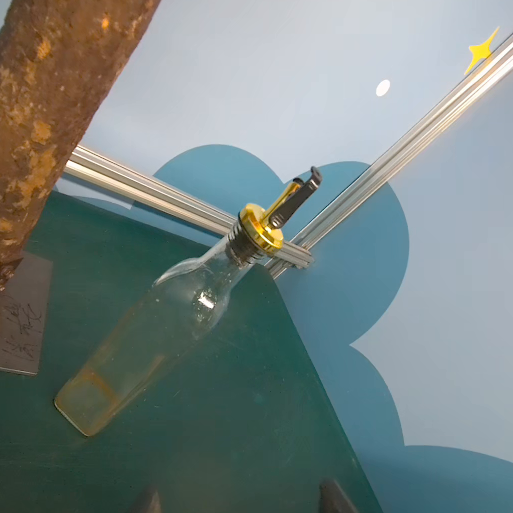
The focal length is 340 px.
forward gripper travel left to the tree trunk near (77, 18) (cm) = 13.8
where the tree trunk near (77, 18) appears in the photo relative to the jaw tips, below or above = above
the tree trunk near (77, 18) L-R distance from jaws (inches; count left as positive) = +3.1
